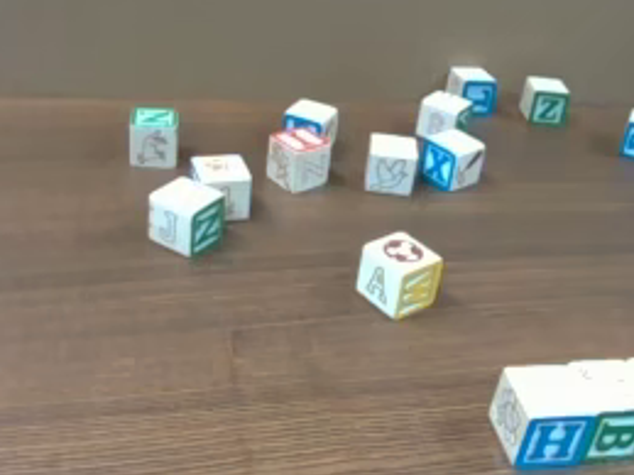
Set the gripper width for the W-marked cube at [187, 201]: how wide is it? [centimeters] Reply in plain English.
Just about 4.0 centimetres.
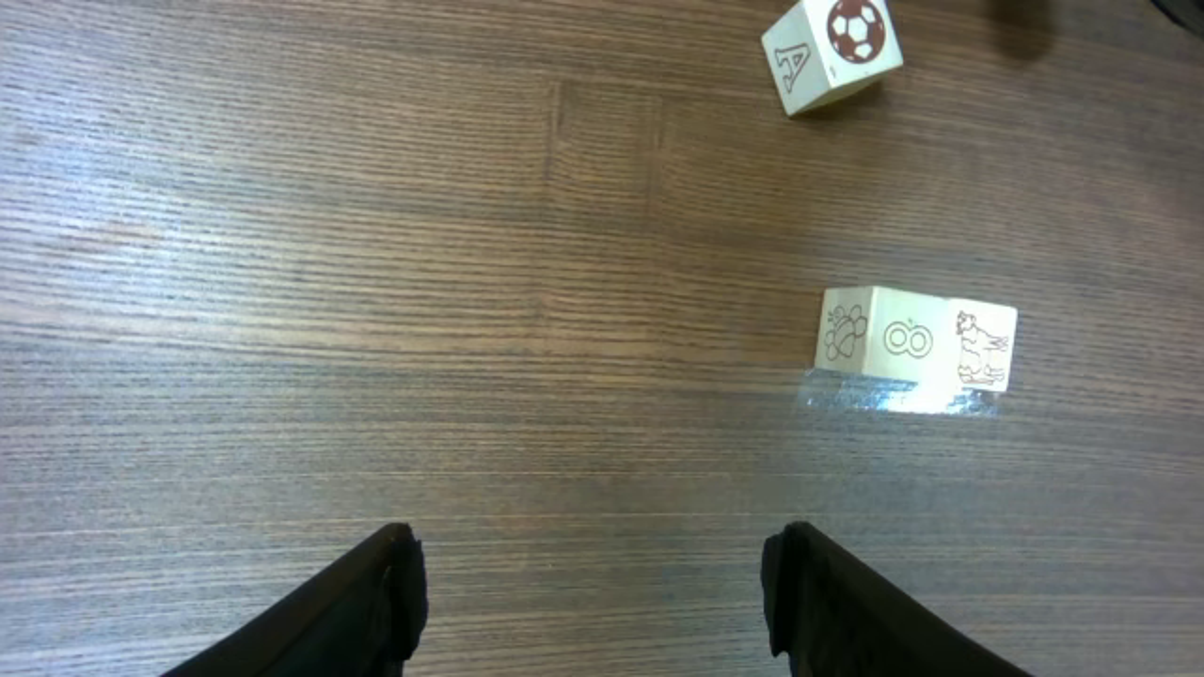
Set the gripper width for the cube at [913, 337]: how wide is it? [centimeters] Reply in plain English.
Just about 2.9 centimetres.
